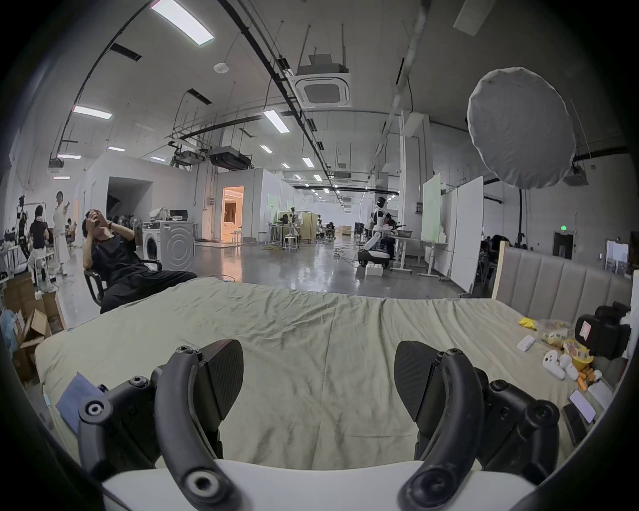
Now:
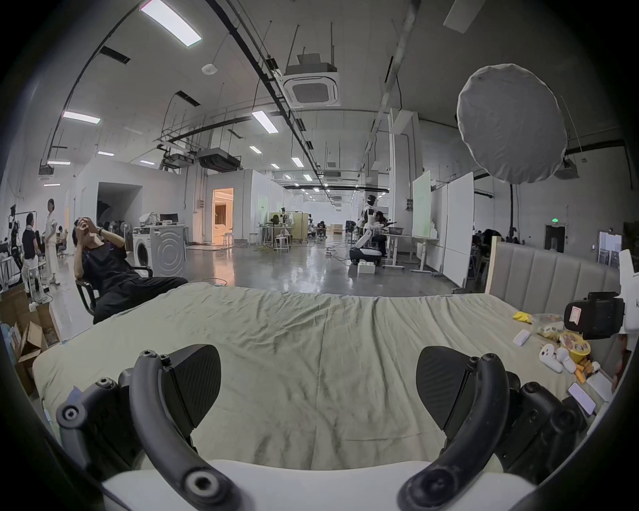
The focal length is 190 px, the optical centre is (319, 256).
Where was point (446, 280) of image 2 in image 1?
[453, 286]
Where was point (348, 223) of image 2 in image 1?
[357, 224]
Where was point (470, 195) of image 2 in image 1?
[480, 200]
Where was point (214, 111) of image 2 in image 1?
[225, 110]
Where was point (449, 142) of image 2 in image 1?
[459, 146]
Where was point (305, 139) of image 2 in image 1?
[315, 139]
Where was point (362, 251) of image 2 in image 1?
[370, 253]
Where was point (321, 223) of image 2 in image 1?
[330, 224]
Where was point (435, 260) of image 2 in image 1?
[443, 265]
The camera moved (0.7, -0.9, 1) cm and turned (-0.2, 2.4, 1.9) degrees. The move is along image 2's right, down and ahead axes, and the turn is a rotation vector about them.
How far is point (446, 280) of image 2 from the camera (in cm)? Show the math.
In image 1: (453, 286)
Lens distortion: too large to triangulate
Estimated depth ~ 290.9 cm
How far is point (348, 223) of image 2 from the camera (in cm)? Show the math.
In image 1: (357, 224)
Lens distortion: small
Without the rotation = (357, 224) rotated by (0.2, -2.4, -1.9) degrees = (348, 222)
Disparity in y = 222 - 223 = -1 px, too small to triangulate
Estimated depth ~ 664.2 cm
